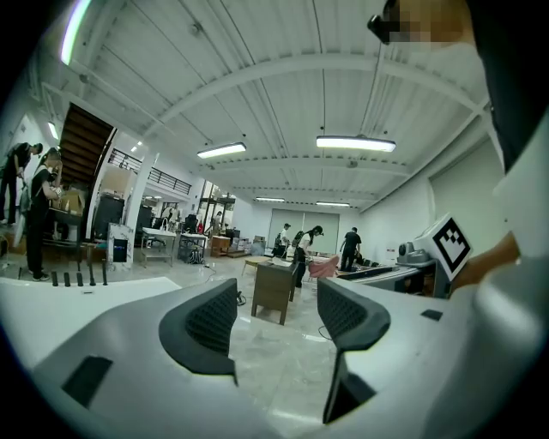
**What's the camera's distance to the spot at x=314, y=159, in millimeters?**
2574 mm

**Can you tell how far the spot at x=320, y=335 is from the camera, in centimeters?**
124.6 cm

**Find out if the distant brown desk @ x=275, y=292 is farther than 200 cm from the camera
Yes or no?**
no

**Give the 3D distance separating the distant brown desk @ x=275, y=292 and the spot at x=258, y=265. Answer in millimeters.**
416 mm

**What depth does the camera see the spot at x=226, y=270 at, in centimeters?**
332.7 cm

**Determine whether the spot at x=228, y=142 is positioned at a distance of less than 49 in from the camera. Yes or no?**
no

